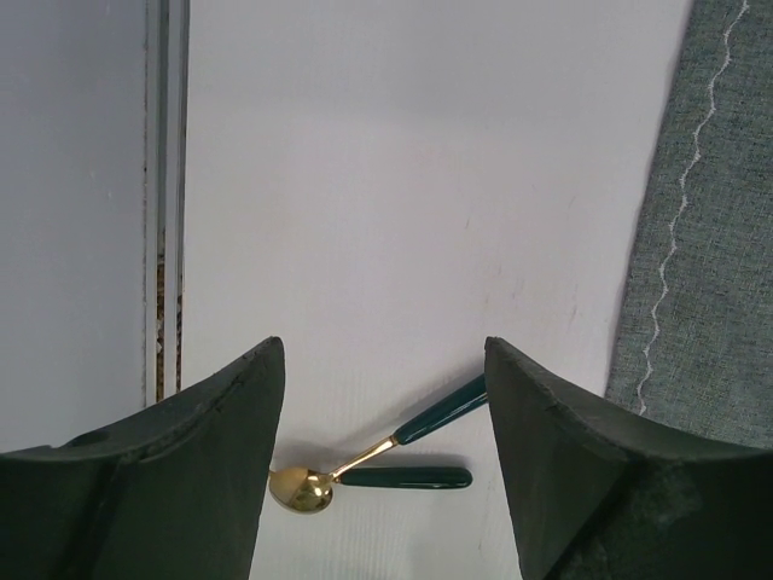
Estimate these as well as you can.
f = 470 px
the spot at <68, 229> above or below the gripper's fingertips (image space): Above.
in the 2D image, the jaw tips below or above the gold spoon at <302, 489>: Above.
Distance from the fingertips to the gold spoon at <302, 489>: 8.3 inches.
